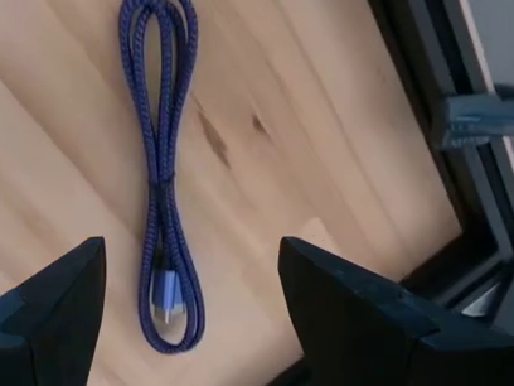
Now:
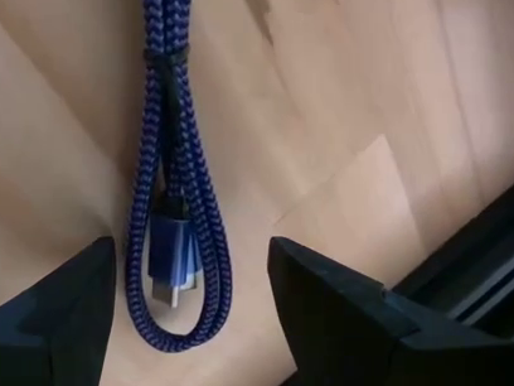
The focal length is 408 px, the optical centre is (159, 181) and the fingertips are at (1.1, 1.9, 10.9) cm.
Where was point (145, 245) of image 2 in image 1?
[151, 286]
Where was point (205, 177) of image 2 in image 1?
[184, 246]
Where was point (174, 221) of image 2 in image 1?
[166, 271]
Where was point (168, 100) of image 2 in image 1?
[159, 204]
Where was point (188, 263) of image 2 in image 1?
[175, 297]
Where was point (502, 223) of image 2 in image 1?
[424, 280]
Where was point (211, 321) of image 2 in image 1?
[192, 336]
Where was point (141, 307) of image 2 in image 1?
[148, 322]
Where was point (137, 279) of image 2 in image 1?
[146, 305]
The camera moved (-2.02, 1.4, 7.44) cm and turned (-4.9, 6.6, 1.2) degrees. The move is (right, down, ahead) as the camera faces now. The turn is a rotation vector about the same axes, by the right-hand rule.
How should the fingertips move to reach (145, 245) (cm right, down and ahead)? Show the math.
Match in image 1: (151, 286)
Lens distortion: small
Corrected for the turn = (151, 286) rotated by (4.9, -6.6, -1.2) degrees = (106, 251)
Disparity in x = 106 − 145 = -39 px
Pixels from centre = 106 − 159 = -53 px
Depth = (focal length × move right − pixels from centre × move ahead) ÷ disparity = (408 × (-2.02) − (-53) × 7.44) ÷ (-39) = (-824.16 − (-394.32)) ÷ (-39) = -429.84 ÷ (-39) = 11.0 cm
Right of the camera = (x − centre x) × depth ÷ focal length = (145 − 159) × 11.0 ÷ 408 = -0.4 cm
Down from the camera = (y − centre y) × depth ÷ focal length = (245 − 181) × 11.0 ÷ 408 = 1.7 cm
From the fingertips = (right, down, depth) − fingertips = (-0.4, 1.7, 11.0) − (1.1, 1.9, 10.9) = (-1.5, -0.2, 0.1) cm
Is that point where the fingertips would close? yes
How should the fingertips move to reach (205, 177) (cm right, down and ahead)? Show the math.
Match in image 1: (184, 246)
Lens distortion: small
Corrected for the turn = (184, 246) rotated by (4.9, -6.6, -1.2) degrees = (138, 211)
Disparity in x = 138 − 205 = -67 px
Pixels from centre = 138 − 159 = -21 px
Depth = (focal length × move right − pixels from centre × move ahead) ÷ disparity = (408 × (-2.02) − (-21) × 7.44) ÷ (-67) = (-824.16 − (-156.24)) ÷ (-67) = -667.92 ÷ (-67) = 10.0 cm
Right of the camera = (x − centre x) × depth ÷ focal length = (205 − 159) × 10.0 ÷ 408 = 1.1 cm
Down from the camera = (y − centre y) × depth ÷ focal length = (177 − 181) × 10.0 ÷ 408 = -0.1 cm
From the fingertips = (right, down, depth) − fingertips = (1.1, -0.1, 10.0) − (1.1, 1.9, 10.9) = (0.0, -2.0, -0.9) cm
Is that point where the fingertips would close? no
